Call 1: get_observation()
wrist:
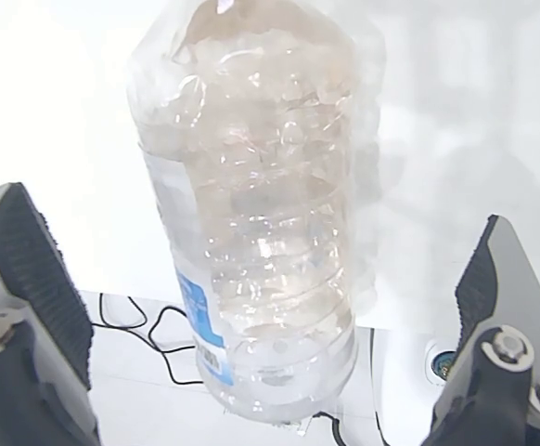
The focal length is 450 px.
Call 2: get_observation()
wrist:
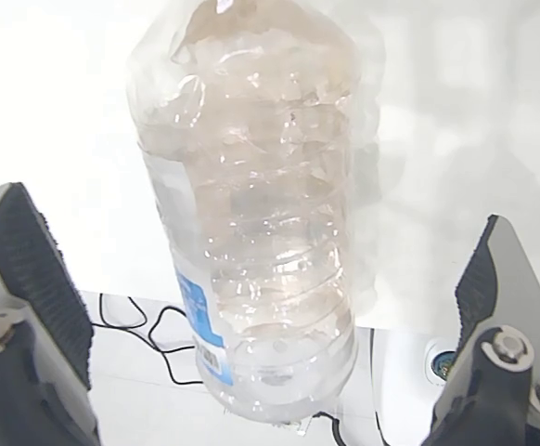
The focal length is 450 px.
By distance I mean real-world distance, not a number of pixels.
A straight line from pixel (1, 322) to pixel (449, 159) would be 14.9 centimeters long.
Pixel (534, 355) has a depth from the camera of 8.7 centimeters.
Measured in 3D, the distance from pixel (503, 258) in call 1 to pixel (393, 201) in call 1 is 7.4 centimeters.
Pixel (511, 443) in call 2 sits 7.1 centimeters from the camera.
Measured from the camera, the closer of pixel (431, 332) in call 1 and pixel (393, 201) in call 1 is pixel (393, 201) in call 1.
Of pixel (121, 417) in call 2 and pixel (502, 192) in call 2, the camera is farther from pixel (121, 417) in call 2.
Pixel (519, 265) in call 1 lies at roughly 10.6 centimeters from the camera.
